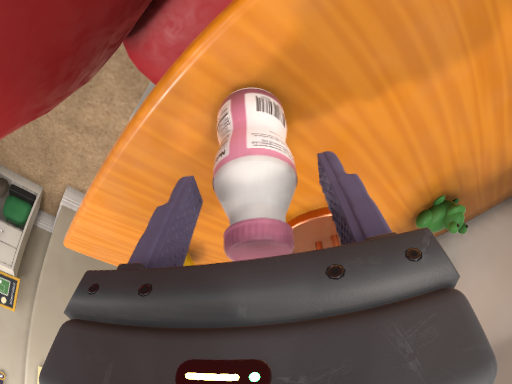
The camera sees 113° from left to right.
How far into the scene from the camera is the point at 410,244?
2.27 inches

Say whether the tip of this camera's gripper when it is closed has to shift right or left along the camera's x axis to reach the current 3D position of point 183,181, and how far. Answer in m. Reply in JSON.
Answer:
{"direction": "left", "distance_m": 0.042}

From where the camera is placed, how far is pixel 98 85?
882 millimetres

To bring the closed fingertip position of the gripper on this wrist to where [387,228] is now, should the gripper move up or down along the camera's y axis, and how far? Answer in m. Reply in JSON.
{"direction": "down", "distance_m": 0.021}

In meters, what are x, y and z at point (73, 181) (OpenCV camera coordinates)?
(-1.148, -0.066, 1.350)

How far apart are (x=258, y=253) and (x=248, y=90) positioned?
0.340 feet

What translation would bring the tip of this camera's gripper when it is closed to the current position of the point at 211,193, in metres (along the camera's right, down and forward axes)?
(-0.046, 0.010, 0.109)

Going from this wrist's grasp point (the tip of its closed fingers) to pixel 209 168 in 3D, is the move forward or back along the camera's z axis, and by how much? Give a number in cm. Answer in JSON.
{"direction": "forward", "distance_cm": 7.8}

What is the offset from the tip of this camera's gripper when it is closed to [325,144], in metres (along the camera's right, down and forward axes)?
(0.059, -0.033, 0.061)

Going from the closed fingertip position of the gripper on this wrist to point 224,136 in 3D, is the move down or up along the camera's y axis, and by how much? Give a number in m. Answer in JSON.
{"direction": "up", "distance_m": 0.025}

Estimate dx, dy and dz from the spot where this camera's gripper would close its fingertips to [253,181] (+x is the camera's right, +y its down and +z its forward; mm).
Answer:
(-2, 3, -31)

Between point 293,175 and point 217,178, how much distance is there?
39mm

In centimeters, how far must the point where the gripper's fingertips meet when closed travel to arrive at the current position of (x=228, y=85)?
6.8

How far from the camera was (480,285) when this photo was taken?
1.007 feet

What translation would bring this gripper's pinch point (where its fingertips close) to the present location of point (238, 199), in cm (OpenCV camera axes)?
(-0.9, 1.2, -3.1)

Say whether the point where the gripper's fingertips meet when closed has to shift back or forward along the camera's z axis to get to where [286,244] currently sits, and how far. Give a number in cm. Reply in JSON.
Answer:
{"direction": "back", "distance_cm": 4.1}

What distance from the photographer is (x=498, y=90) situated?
0.506 feet

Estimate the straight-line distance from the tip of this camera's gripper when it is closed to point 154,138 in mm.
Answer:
101

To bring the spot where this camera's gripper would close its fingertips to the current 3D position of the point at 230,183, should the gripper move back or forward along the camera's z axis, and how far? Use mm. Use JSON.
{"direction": "back", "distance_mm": 28}
